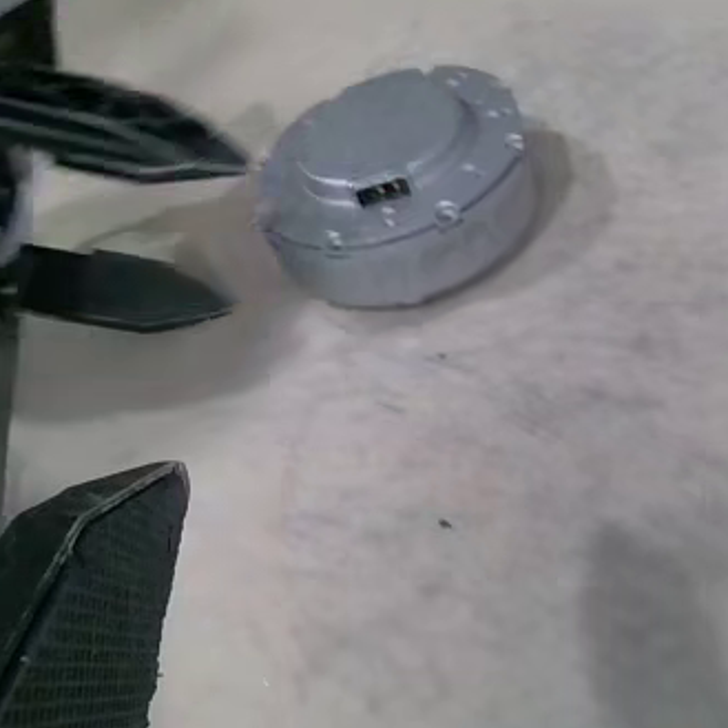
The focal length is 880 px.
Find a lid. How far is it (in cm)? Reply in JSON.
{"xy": [390, 164], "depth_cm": 25.8}
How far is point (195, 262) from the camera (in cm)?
32.6
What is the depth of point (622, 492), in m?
0.214
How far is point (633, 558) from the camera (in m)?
0.203
